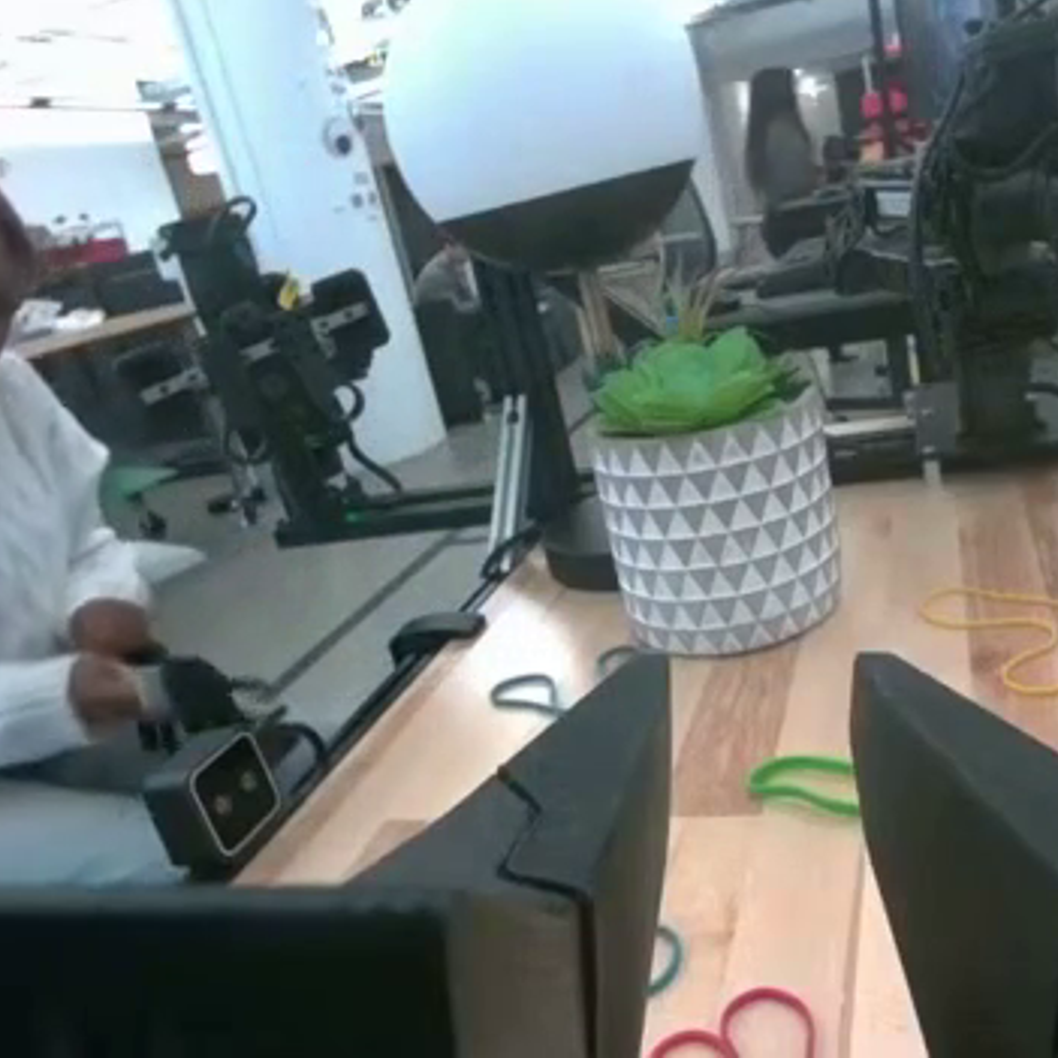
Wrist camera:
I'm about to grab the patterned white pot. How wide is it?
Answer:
about 12.3 centimeters
